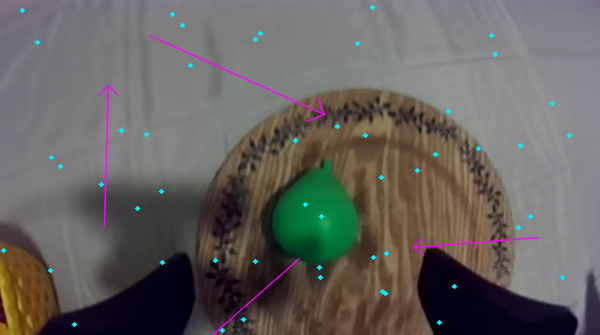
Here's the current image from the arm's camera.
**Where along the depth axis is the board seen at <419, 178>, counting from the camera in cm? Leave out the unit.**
34.6

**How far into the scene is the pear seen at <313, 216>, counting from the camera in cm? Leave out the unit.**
29.0

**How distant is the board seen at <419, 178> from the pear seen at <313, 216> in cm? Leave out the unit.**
12.9

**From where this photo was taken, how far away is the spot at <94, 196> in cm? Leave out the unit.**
31.3

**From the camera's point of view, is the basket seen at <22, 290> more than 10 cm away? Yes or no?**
yes

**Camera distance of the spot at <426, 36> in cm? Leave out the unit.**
39.5

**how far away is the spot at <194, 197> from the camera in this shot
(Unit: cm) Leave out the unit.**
32.8

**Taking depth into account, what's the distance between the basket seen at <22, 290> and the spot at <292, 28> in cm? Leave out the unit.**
38.8

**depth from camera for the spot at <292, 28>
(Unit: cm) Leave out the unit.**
38.5

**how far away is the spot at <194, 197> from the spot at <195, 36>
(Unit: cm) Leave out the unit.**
18.7

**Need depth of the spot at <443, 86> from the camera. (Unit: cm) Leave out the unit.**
37.8

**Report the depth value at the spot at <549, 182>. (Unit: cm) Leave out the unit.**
36.7

